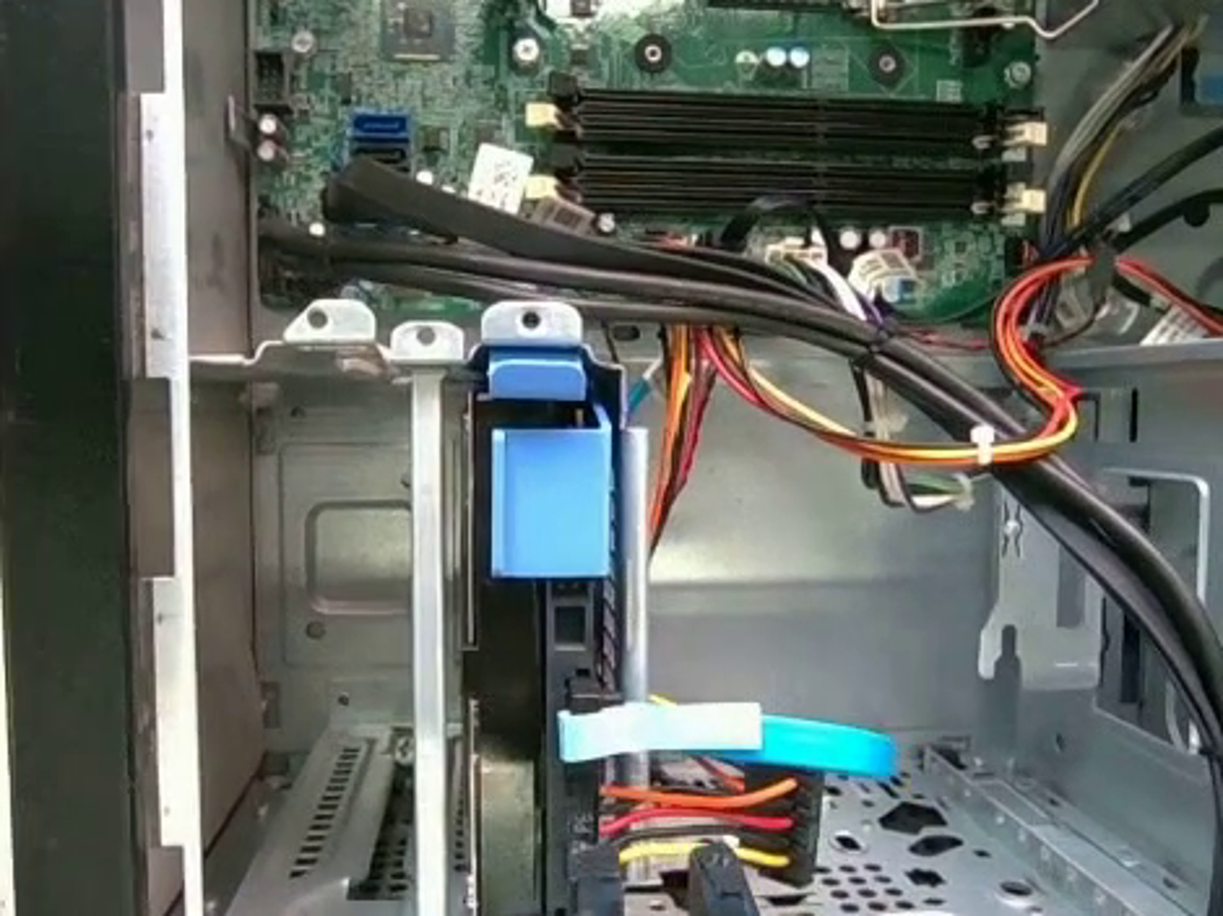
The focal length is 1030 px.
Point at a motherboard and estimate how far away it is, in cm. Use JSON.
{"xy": [607, 27], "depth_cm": 31.5}
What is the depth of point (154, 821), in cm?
16.6
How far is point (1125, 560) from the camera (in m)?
0.24
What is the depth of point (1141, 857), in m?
0.28
